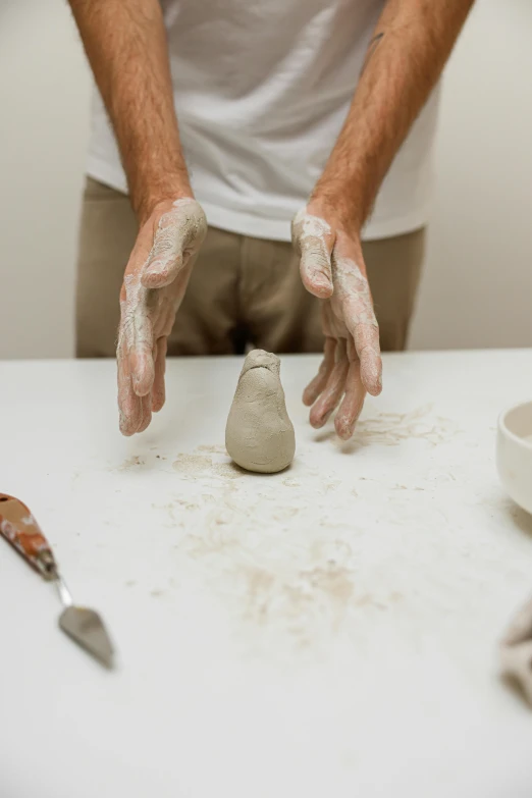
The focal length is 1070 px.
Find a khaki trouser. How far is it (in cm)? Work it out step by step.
Position in the image: (229, 287)
Opposite edges: (80, 275), (413, 300)
Size in the image = √((413 − 80)² + (300 − 275)²) = 334 px
Actual size ≈ 35.2 cm
Distance = focal length × actual size ÷ size in the image = 1070 × 35.2 ÷ 334 = 112.8 cm
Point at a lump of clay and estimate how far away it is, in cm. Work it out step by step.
Position in the image: (260, 417)
Opposite edges: (258, 350), (263, 473)
Size in the image = √((263 − 258)² + (473 − 350)²) = 123 px
Actual size ≈ 9.2 cm
Distance = focal length × actual size ÷ size in the image = 1070 × 9.2 ÷ 123 = 80.0 cm
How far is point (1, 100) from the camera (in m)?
1.528
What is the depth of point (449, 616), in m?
0.647
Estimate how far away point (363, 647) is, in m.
0.627
